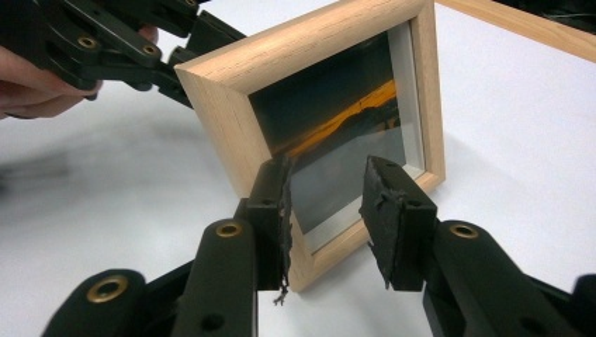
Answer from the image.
In the depth comparison of the spot at pixel (411,207) and the spot at pixel (505,89), the closer one is the spot at pixel (411,207).
The spot at pixel (120,32) has a depth from the camera of 12 centimetres.
The image puts the spot at pixel (24,267) at a depth of 19 centimetres.
Depth comparison of the spot at pixel (264,228) and the spot at pixel (331,146): the farther is the spot at pixel (331,146).
Measured in 3D, the distance from the spot at pixel (411,207) to the spot at pixel (331,146) is 9 centimetres.
From the viewpoint of this photo, the spot at pixel (558,150) is 22 centimetres away.
